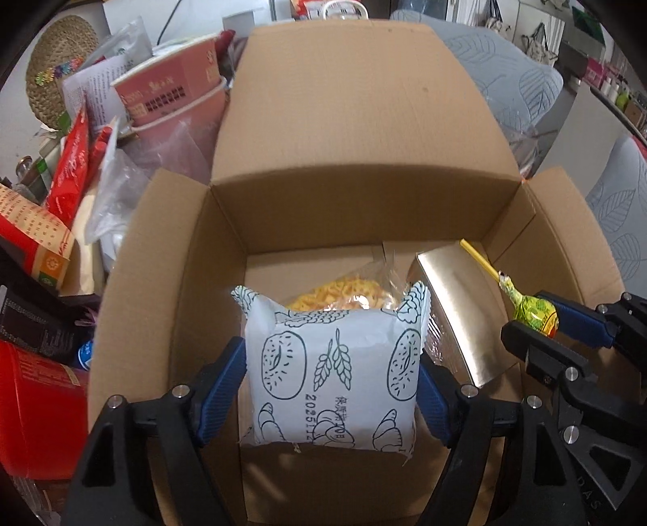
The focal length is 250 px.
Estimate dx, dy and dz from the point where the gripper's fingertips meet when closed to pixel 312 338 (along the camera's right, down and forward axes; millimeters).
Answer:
(-3, -12, -46)

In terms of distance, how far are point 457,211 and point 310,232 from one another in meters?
0.119

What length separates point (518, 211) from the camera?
0.150 m

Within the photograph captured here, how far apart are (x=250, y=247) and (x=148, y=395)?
0.479 ft

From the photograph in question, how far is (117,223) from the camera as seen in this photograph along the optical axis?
4.11 inches

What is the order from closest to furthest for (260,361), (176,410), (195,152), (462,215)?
(176,410) → (260,361) → (195,152) → (462,215)

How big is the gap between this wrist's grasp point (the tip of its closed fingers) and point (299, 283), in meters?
0.073

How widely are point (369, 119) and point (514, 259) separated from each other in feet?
0.531

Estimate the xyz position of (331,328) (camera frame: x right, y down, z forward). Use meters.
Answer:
(0.003, 0.019, 0.085)

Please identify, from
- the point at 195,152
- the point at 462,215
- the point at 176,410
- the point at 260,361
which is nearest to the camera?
the point at 176,410

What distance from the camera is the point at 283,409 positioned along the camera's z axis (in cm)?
8.0

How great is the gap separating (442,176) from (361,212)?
0.209 feet

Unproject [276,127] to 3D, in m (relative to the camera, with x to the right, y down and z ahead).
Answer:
(-0.031, -0.098, 0.145)

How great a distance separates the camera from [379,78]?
151 mm

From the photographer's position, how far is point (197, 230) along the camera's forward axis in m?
0.126

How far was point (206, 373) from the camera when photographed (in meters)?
0.080

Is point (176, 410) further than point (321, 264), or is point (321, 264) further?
point (321, 264)

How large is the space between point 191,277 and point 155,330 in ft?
0.124

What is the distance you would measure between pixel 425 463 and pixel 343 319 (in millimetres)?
144

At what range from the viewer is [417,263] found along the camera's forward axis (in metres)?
0.163

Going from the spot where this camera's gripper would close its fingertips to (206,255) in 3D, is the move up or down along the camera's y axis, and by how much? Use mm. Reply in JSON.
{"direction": "up", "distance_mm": 45}

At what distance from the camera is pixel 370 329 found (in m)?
0.084

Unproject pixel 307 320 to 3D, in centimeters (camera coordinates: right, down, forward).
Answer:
(-0.6, 1.7, 9.0)

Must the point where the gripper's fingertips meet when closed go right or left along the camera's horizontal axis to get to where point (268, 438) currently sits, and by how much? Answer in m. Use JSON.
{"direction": "left", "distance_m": 0.021}

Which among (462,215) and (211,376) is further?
(462,215)

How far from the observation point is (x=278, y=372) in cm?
8.4

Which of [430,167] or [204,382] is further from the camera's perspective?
[430,167]
